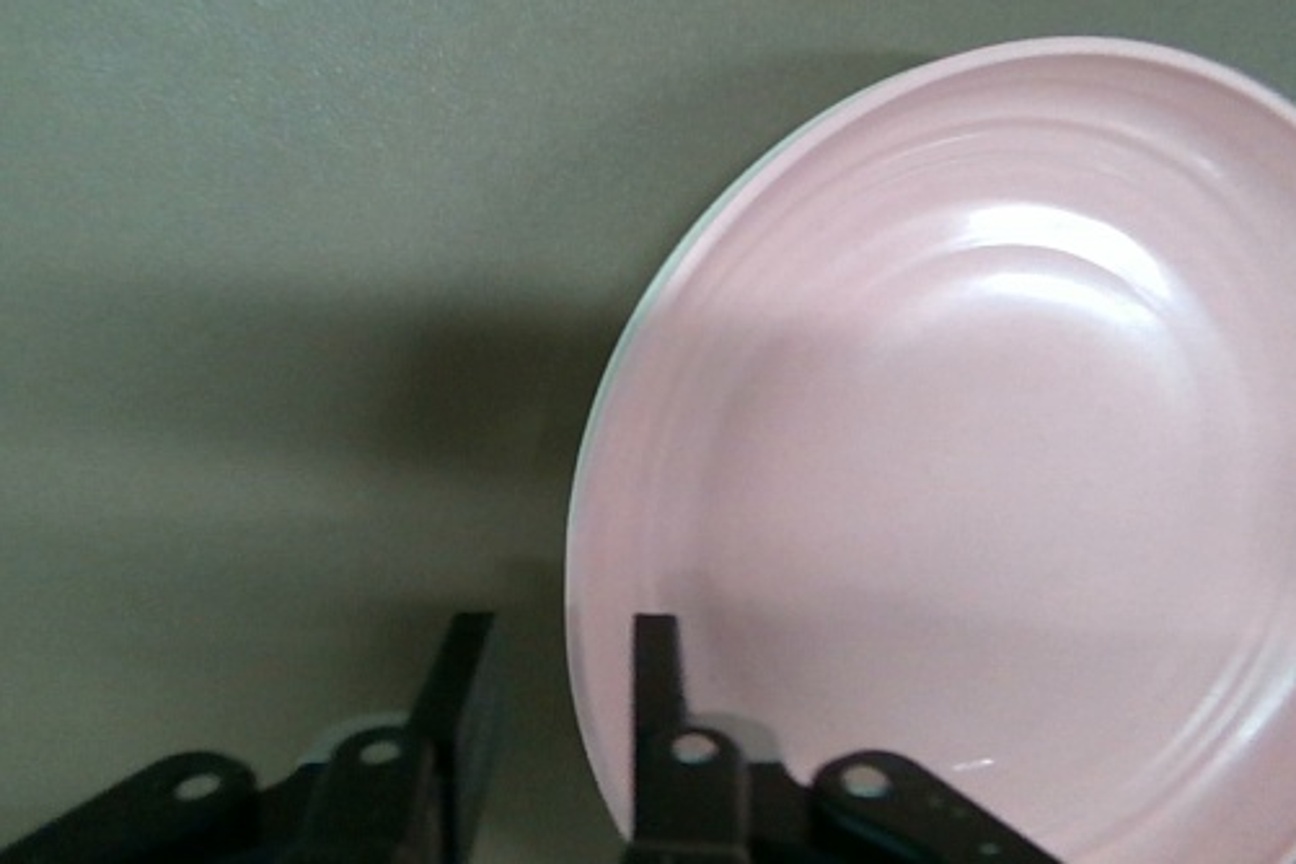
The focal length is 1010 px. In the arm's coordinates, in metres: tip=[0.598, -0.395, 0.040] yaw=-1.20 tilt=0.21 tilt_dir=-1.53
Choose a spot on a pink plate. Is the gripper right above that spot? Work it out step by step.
Pink plate: at (1012, 446)
Where the gripper would land: (534, 563)
Error right in the picture ≈ 0.101 m
Error up in the picture ≈ 0.021 m
Picture right, in the arm's axes = (cos(yaw), sin(yaw)) = (cos(-1.20), sin(-1.20)) = (0.362, -0.932)
Picture up, in the arm's axes = (-sin(yaw), cos(yaw)) = (0.932, 0.362)
Move = error right × picture right + error up × picture up = 0.101 × (0.362, -0.932) + 0.021 × (0.932, 0.362) = (0.056, -0.087) m
New position = tip + move = (0.598, -0.395) + (0.056, -0.087) = (0.654, -0.482) m
Distance to move = √(0.056² + (-0.087)²) = 0.103 m
Lined up (within 0.02 m)? 0.103 ≥ 0.02, so no
